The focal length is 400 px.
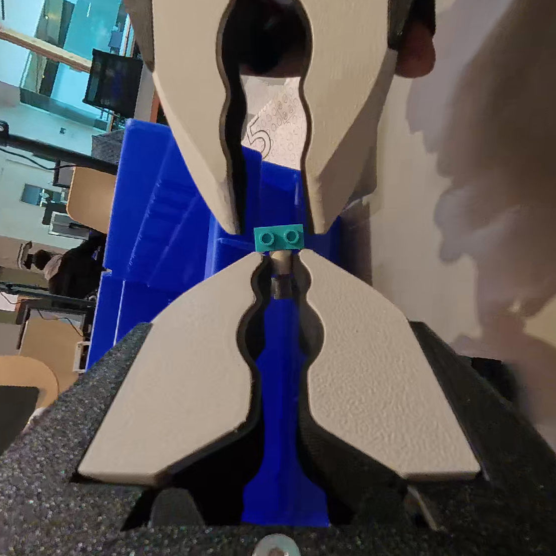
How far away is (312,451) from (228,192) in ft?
0.282

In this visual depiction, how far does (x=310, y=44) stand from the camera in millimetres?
116

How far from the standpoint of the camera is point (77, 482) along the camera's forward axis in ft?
0.204

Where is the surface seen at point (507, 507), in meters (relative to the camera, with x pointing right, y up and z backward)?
(0.034, -0.034, -0.058)

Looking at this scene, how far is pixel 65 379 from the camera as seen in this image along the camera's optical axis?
1.684m

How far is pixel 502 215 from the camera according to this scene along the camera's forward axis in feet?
0.605

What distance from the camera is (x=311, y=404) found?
0.074 metres

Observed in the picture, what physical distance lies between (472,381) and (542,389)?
0.336ft

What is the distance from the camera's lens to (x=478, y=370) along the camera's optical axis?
161 millimetres

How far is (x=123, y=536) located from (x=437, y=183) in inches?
8.61

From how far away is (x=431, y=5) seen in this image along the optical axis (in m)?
0.132

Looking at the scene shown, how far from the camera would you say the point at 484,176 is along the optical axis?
0.197 m

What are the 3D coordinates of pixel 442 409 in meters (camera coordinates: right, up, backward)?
(0.030, -0.024, -0.073)

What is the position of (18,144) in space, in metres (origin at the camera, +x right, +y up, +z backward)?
(-0.427, 0.218, -0.675)

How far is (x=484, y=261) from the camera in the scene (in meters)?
0.188
